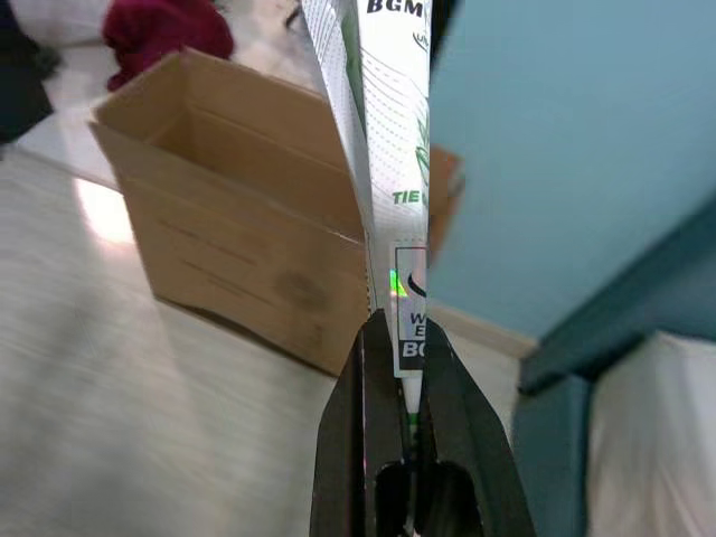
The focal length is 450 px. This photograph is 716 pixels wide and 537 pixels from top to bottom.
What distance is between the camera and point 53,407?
75.7cm

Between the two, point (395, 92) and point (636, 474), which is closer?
point (395, 92)

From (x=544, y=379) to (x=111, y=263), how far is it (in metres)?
0.876

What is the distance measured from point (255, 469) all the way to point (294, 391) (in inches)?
5.76

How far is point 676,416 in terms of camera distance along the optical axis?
57.5 cm

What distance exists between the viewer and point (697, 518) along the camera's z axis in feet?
1.645

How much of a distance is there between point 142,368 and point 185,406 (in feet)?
0.340

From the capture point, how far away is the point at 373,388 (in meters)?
0.071

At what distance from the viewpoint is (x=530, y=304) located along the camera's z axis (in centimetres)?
87.0

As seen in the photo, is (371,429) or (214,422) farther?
(214,422)

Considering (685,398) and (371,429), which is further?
(685,398)

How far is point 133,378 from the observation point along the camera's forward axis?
0.796m

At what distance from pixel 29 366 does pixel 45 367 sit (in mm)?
24

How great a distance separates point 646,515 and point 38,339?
0.959 meters

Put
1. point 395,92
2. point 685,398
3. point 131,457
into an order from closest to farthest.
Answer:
1. point 395,92
2. point 685,398
3. point 131,457

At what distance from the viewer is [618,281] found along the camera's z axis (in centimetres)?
76.0

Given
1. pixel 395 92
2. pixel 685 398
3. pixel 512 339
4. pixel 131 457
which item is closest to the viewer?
pixel 395 92

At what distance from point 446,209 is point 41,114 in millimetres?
979

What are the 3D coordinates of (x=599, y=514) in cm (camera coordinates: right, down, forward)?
(33.2, 34.6, 62.8)

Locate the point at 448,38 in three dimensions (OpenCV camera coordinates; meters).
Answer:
(0.107, -0.267, 0.543)

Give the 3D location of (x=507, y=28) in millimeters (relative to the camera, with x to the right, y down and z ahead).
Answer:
(170, -267, 520)

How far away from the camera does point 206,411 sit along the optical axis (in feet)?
2.606

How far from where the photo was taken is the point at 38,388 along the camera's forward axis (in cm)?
76.5
